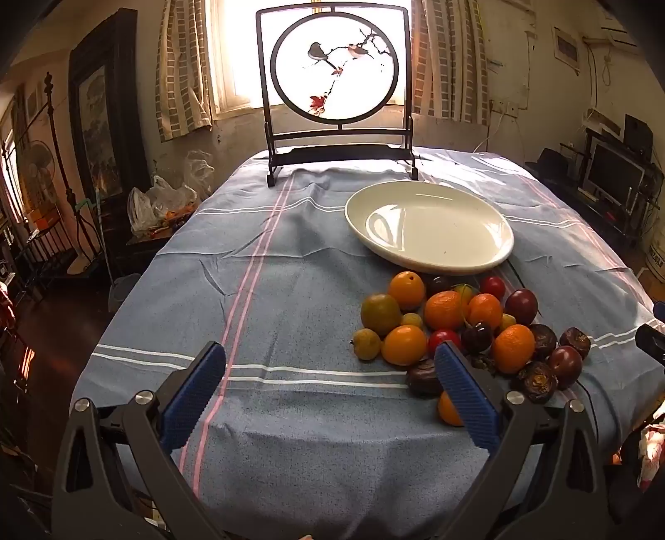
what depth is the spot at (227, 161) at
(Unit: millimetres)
570
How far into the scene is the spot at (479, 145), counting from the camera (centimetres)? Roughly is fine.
51
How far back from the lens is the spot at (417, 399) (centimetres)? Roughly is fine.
8
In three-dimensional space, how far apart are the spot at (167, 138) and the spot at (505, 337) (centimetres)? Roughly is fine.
61
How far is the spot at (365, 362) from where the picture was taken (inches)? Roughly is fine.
4
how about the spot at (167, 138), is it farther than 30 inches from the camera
nope
